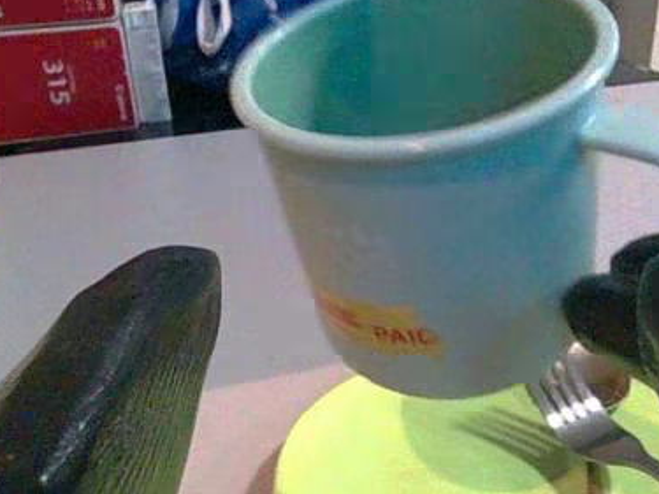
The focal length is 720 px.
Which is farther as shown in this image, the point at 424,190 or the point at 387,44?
the point at 387,44

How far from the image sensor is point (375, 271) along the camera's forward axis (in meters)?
0.15

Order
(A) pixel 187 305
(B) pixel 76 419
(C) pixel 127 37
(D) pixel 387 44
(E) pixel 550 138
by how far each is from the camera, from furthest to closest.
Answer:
(C) pixel 127 37
(D) pixel 387 44
(E) pixel 550 138
(A) pixel 187 305
(B) pixel 76 419

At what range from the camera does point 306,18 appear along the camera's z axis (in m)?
0.18

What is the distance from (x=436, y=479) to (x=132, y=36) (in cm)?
58.2

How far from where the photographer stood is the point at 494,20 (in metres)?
0.18

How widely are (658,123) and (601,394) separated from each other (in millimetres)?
183

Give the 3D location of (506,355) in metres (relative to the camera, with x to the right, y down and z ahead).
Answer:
(0.042, 0.026, 0.165)

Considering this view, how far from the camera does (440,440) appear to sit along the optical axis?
0.28 m

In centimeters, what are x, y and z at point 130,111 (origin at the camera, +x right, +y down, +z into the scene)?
(-19.9, -13.7, 72.3)

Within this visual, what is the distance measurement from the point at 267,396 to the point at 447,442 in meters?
0.08

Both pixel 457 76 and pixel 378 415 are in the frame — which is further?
pixel 378 415

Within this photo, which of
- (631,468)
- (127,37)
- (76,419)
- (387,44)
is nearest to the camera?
(76,419)

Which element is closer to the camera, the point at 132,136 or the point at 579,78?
the point at 579,78

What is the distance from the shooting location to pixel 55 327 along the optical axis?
0.08 m

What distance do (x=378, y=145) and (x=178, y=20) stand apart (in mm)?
672

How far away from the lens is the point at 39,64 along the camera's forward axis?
2.228ft

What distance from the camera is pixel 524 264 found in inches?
5.90

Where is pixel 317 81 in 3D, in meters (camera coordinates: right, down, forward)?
(-0.003, -0.043, 0.184)

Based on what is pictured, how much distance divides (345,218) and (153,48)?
0.64 metres

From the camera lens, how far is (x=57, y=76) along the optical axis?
689mm

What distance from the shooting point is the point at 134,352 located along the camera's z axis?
73 mm

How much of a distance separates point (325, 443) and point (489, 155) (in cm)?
16.9
